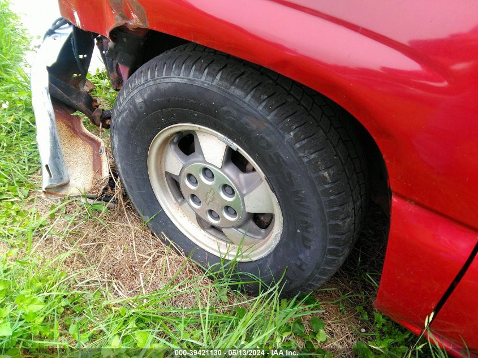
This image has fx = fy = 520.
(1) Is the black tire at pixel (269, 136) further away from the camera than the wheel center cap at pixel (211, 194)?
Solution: no
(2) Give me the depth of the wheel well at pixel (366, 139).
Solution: 4.4 feet
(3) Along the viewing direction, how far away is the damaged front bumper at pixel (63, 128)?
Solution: 5.7 feet
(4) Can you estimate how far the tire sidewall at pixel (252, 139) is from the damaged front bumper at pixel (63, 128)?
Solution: 2.5 feet
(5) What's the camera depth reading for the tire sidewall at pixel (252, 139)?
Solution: 4.1 feet
